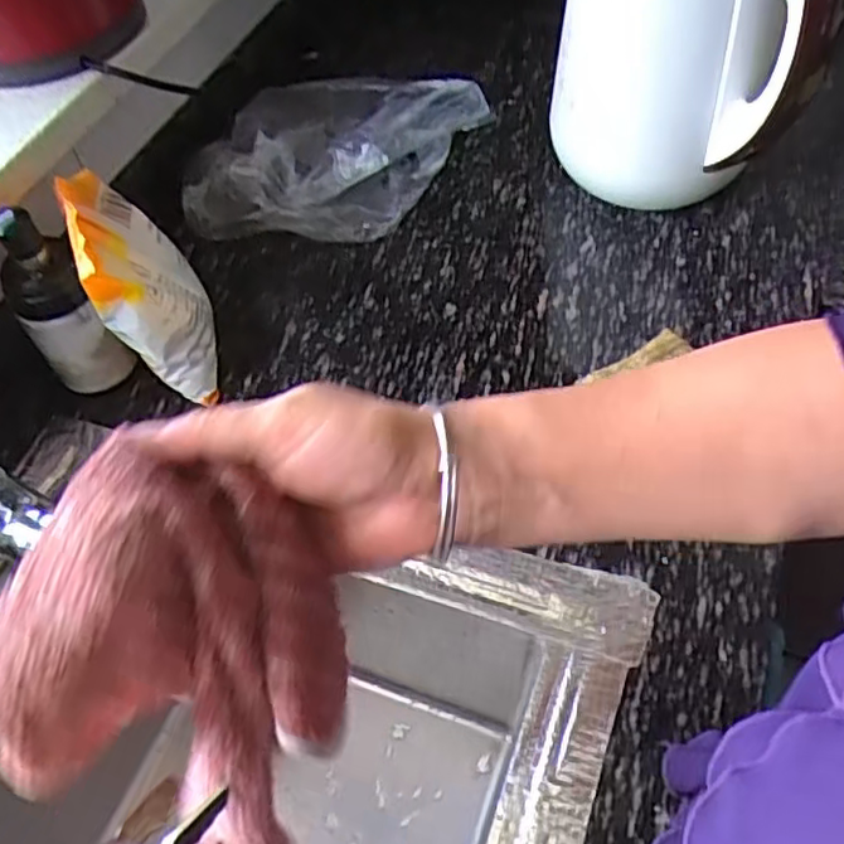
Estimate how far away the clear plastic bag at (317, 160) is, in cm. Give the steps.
Edge pixels: (185, 219), (489, 107)
True size ≈ 29.6 cm
Size in the image = √((489 - 185)² + (219 - 107)²) = 324 px
Focal length ≈ 800 px
Depth = focal length × true size / size in the image = 800 × 29.6 / 324 = 73.1 cm
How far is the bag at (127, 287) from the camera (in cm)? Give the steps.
Edge pixels: (57, 176), (210, 405)
True size ≈ 20.4 cm
Size in the image = √((210 - 57)² + (405 - 176)²) = 275 px
Depth = focal length × true size / size in the image = 800 × 20.4 / 275 = 59.3 cm
